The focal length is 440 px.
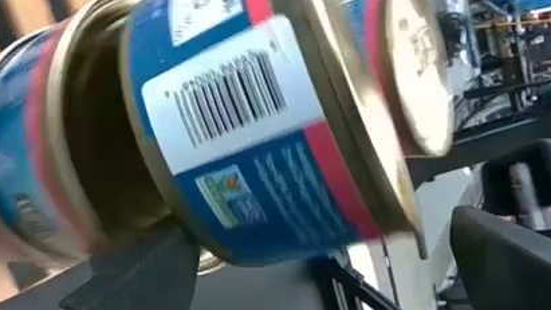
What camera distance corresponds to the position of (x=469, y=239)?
3.74 inches

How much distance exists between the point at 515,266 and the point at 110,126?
0.093 metres

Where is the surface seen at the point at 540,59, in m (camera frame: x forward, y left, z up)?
(3.355, -2.114, 0.759)

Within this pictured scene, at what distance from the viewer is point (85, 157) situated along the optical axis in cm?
10.6

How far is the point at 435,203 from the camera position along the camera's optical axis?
1013 mm

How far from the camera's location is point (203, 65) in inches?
3.19

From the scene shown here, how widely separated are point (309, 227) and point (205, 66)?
37 mm

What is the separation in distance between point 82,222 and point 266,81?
0.206 ft

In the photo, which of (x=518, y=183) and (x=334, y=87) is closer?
(x=334, y=87)

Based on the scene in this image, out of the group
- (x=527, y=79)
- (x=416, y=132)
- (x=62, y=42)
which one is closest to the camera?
(x=62, y=42)

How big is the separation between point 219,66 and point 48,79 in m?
0.050

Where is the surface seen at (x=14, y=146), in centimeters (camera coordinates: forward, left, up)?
(11.1, 6.6, 0.2)

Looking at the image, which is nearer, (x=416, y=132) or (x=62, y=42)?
(x=62, y=42)

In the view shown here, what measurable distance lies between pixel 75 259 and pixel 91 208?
3.1 centimetres

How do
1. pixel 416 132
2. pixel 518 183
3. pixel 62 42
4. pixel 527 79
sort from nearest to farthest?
1. pixel 62 42
2. pixel 416 132
3. pixel 518 183
4. pixel 527 79

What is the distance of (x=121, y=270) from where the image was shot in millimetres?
70

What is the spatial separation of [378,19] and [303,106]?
11.5 centimetres

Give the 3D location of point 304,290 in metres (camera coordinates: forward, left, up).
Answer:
(0.622, -0.042, -0.193)

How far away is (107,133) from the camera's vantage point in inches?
4.17

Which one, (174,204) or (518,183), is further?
(518,183)

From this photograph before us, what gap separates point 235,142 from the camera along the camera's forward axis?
0.267 feet

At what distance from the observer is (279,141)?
7.9 cm

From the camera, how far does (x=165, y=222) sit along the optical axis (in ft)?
0.309
